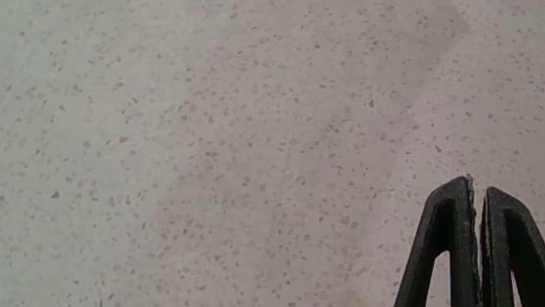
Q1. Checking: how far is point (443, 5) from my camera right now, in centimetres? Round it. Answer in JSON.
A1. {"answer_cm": 40}

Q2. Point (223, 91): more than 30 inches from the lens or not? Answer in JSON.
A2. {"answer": false}

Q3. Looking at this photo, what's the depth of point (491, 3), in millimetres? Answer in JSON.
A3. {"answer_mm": 392}

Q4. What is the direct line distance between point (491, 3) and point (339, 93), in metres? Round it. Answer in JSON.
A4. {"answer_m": 0.12}

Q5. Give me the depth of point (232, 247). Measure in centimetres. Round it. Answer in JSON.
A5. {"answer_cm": 32}

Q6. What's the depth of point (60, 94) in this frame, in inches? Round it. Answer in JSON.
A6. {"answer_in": 15}

